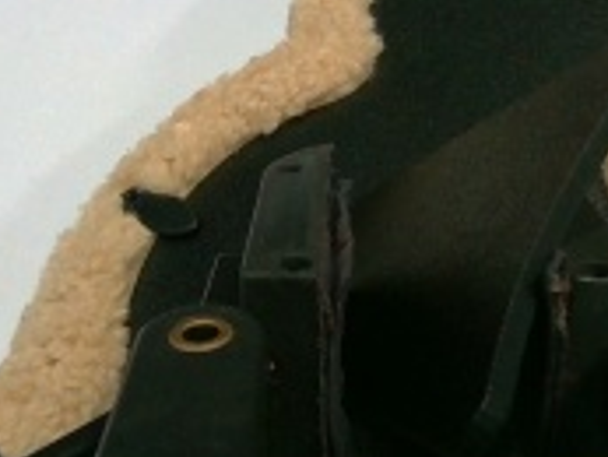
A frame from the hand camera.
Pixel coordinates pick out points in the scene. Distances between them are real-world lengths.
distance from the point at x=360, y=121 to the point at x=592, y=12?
0.053 metres
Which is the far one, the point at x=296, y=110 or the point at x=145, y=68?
The point at x=145, y=68
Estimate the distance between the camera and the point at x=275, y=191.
0.098 metres
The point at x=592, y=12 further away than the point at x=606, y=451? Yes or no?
Yes
